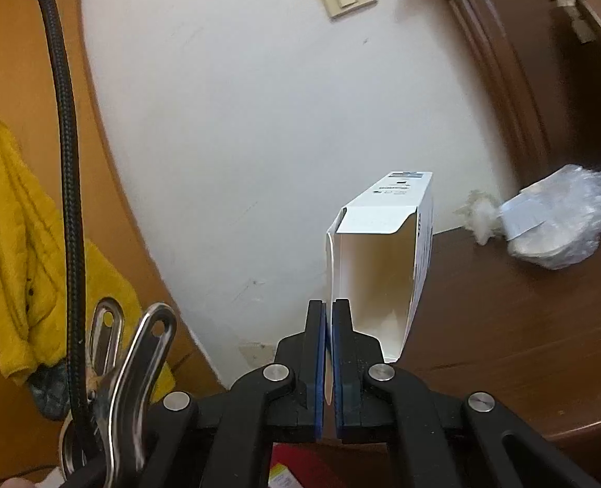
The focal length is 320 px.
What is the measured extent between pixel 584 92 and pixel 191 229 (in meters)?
0.862

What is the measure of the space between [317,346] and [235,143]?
0.598m

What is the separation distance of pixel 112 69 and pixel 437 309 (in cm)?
99.3

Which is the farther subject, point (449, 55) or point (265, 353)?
point (265, 353)

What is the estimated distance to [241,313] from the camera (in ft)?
2.643

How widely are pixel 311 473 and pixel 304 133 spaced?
0.680 metres

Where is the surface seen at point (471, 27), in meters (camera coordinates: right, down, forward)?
(0.236, -0.305, 0.333)

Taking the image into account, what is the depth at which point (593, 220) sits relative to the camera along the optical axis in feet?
0.655

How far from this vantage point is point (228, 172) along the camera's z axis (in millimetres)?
663

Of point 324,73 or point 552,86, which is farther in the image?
point 324,73

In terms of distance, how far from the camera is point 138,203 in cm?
84.2

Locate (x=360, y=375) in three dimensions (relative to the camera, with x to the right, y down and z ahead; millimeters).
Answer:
(15, 36, 81)

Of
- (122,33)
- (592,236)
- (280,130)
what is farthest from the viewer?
(122,33)

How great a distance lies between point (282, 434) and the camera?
71mm

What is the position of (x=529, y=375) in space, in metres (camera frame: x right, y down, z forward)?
(0.148, 0.091, 0.161)

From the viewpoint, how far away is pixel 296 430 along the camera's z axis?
2.76 inches

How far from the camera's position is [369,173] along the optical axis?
0.534 meters

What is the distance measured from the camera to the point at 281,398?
78 mm

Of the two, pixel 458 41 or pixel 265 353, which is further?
pixel 265 353

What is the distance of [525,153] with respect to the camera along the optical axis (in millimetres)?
376

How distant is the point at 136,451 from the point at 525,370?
8.72 inches

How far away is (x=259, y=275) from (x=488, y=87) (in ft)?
1.941

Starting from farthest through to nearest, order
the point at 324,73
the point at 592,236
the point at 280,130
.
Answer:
the point at 280,130 → the point at 324,73 → the point at 592,236
